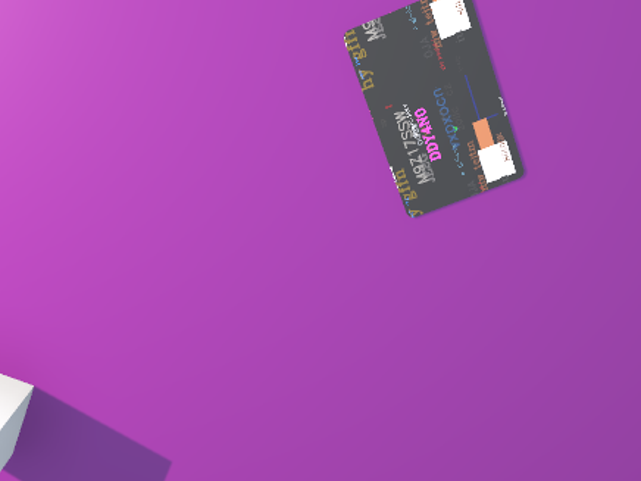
<question>the depth at the card seen at (435, 100)?
[1] 0.313 m
[2] 0.625 m</question>
<answer>1</answer>
<question>What is the distance between the card seen at (435, 100) and point (443, 128), measured point to point?
[1] 0.012 m
[2] 0.023 m</question>
<answer>1</answer>
<question>Distance of point (240, 40) from the lens?
[1] 0.306 m
[2] 0.172 m</question>
<answer>1</answer>
<question>What's the distance from my viewpoint to point (312, 86)?
[1] 0.498 m
[2] 0.312 m
[3] 0.795 m</question>
<answer>2</answer>
<question>Checking: how far is point (362, 253) from my camera right now?
[1] 0.333 m
[2] 0.587 m</question>
<answer>1</answer>
<question>How far is point (397, 384) from where the picture was taken?
[1] 0.352 m
[2] 0.605 m</question>
<answer>1</answer>
